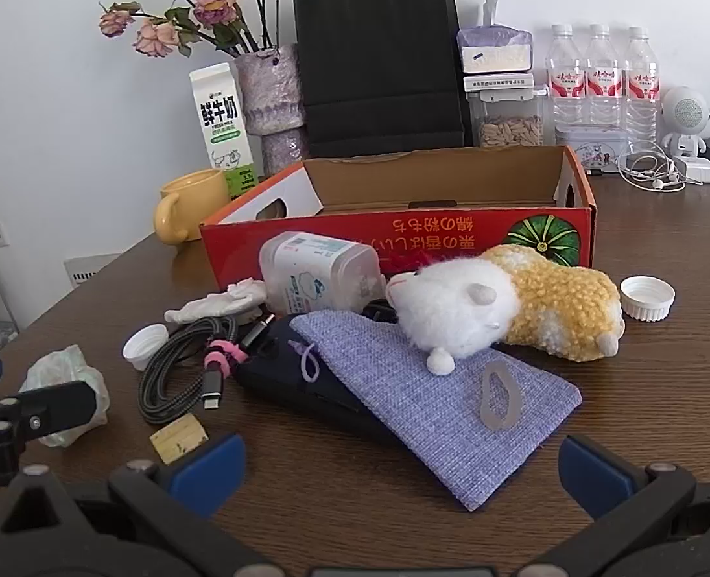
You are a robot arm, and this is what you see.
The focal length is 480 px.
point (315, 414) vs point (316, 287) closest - Point (315, 414)
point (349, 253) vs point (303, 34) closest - Point (349, 253)
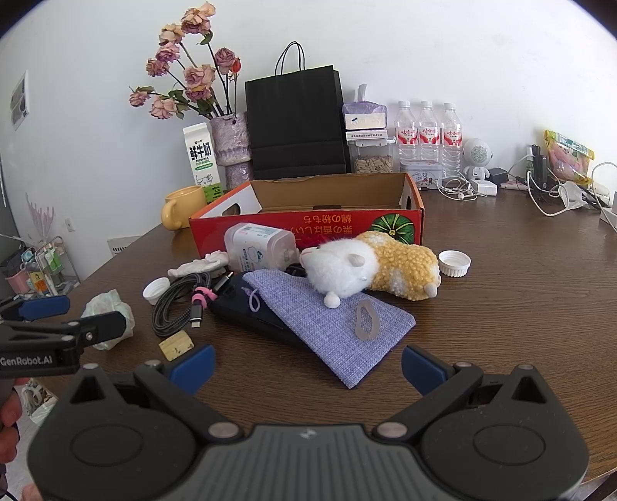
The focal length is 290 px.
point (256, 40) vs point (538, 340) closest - Point (538, 340)
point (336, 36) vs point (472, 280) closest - Point (472, 280)
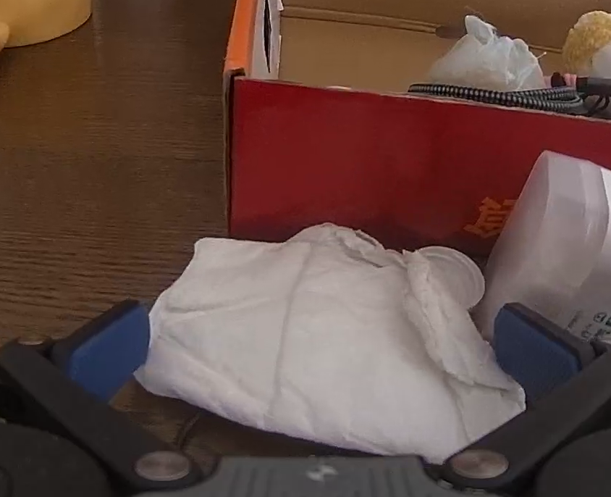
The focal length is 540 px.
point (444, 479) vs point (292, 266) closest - Point (444, 479)
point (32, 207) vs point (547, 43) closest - Point (32, 207)
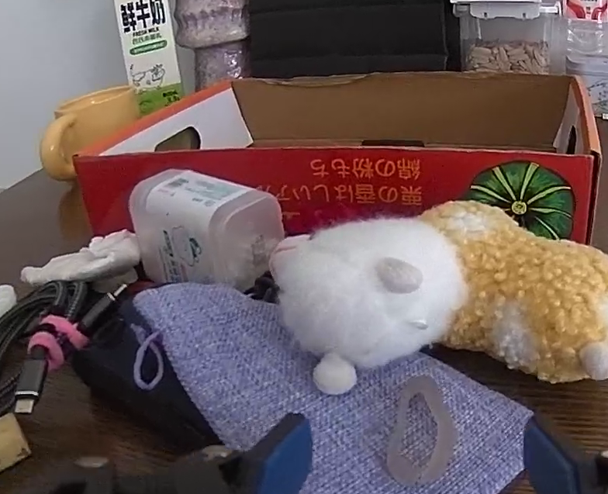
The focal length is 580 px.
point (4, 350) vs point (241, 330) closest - Point (241, 330)
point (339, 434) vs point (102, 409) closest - Point (339, 434)
